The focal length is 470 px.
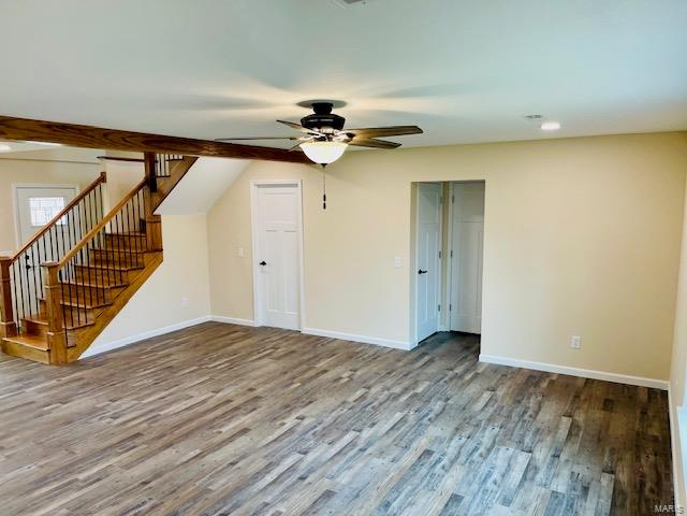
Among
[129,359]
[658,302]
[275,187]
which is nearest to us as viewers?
[658,302]

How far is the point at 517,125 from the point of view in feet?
12.6

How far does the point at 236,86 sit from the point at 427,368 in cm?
379

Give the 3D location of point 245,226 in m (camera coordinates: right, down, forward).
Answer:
(-1.43, -0.46, 6.82)

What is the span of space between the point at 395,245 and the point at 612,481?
3.31 meters

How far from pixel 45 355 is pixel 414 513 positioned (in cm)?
464

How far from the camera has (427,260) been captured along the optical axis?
6164mm

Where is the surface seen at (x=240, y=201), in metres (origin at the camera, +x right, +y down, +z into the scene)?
(-1.49, -0.82, 6.80)

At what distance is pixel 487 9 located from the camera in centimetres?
145

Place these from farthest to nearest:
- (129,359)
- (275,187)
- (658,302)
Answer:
(275,187)
(129,359)
(658,302)

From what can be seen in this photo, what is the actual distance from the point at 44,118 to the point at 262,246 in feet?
12.3

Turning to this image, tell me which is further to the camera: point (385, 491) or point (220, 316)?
point (220, 316)

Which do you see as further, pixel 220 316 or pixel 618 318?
pixel 220 316

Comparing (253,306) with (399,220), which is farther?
(253,306)

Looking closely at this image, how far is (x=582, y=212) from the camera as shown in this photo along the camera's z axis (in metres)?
4.71

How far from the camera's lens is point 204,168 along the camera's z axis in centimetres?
599

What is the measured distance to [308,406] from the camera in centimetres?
424

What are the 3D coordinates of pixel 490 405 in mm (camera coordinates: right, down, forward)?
(1329, 1339, 4246)

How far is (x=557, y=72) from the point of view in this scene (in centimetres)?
221

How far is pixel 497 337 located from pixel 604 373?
1094 mm

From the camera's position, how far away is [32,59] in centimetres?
191

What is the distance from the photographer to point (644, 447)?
3475 mm

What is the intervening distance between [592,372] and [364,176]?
10.9ft
